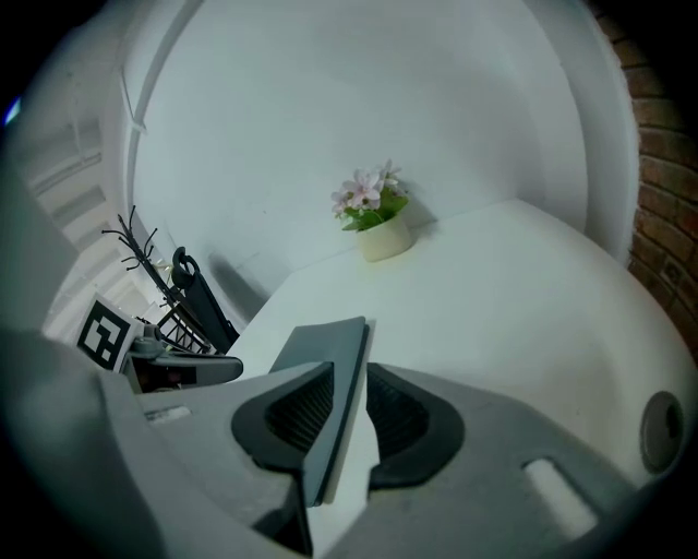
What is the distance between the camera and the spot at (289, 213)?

0.538 metres

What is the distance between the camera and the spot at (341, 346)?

0.210 metres

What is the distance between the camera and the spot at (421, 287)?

0.247 metres

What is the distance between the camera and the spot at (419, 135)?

0.312 metres

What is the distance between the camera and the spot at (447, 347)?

0.152 metres

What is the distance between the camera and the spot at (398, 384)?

0.072 metres

